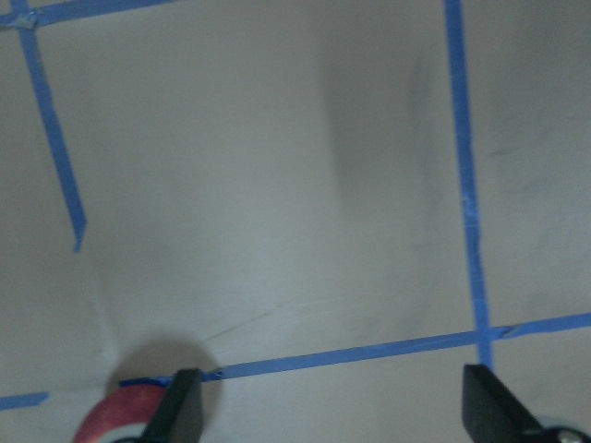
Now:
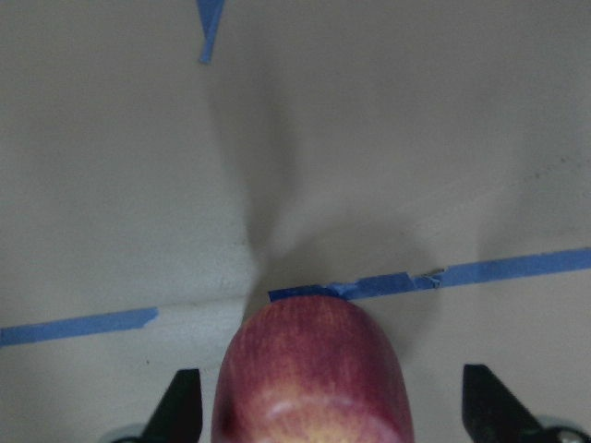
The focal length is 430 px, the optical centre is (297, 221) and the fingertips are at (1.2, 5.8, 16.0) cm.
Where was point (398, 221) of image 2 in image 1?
[192, 339]
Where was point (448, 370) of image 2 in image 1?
[238, 434]
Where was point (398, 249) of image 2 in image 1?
[194, 356]
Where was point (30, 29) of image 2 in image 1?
out of view
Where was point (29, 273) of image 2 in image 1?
out of view
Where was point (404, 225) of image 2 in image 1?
[196, 341]
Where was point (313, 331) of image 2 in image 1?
[128, 407]
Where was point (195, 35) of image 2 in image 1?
[70, 238]
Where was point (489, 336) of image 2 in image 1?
[260, 410]
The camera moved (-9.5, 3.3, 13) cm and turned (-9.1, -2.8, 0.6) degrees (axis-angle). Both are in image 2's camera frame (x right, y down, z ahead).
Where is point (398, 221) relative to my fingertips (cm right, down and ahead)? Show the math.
In image 1: (192, 339)
Lens distortion: small
Without the rotation = (192, 339) rotated by (9.1, 2.8, -0.6) degrees = (218, 268)
Parallax in x = 218 − 398 = -180 px
Pixels from centre = 218 − 297 = -79 px
Depth = (focal length × move right − pixels from centre × move ahead) ÷ parallax = (430 × (-9.5) − (-79) × 13) ÷ (-180) = (-4085 − (-1027)) ÷ (-180) = -3058 ÷ (-180) = 17.0 cm
Right of the camera = (x − centre x) × depth ÷ focal length = (398 − 297) × 17.0 ÷ 430 = 4.0 cm
Down from the camera = (y − centre y) × depth ÷ focal length = (221 − 221) × 17.0 ÷ 430 = 0.0 cm
From the fingertips = (right, down, depth) − fingertips = (4.0, 0.0, 17.0) − (1.2, 5.8, 16.0) = (2.8, -5.8, 1.0) cm
Between the fingers? no
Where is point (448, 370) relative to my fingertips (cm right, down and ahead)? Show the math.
In image 1: (238, 434)
Lens distortion: small
Without the rotation = (238, 434) rotated by (9.1, 2.8, -0.6) degrees = (264, 354)
Parallax in x = 264 − 448 = -184 px
Pixels from centre = 264 − 297 = -33 px
Depth = (focal length × move right − pixels from centre × move ahead) ÷ parallax = (430 × (-9.5) − (-33) × 13) ÷ (-184) = (-4085 − (-429)) ÷ (-184) = -3656 ÷ (-184) = 19.9 cm
Right of the camera = (x − centre x) × depth ÷ focal length = (448 − 297) × 19.9 ÷ 430 = 7.0 cm
Down from the camera = (y − centre y) × depth ÷ focal length = (370 − 221) × 19.9 ÷ 430 = 6.9 cm
From the fingertips = (right, down, depth) − fingertips = (7.0, 6.9, 19.9) − (1.2, 5.8, 16.0) = (5.8, 1.1, 3.9) cm
Between the fingers? no
